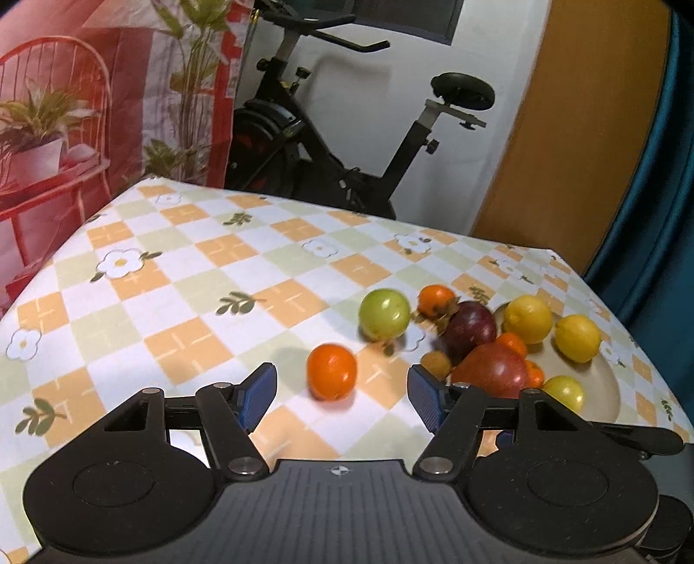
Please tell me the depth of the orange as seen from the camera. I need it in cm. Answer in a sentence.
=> The depth is 21.7 centimeters.
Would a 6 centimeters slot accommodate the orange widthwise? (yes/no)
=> Yes
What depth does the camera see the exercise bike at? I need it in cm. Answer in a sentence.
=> I'd estimate 100.4 centimeters.
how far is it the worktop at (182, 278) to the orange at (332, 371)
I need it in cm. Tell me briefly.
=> Close to 18.5 centimeters.
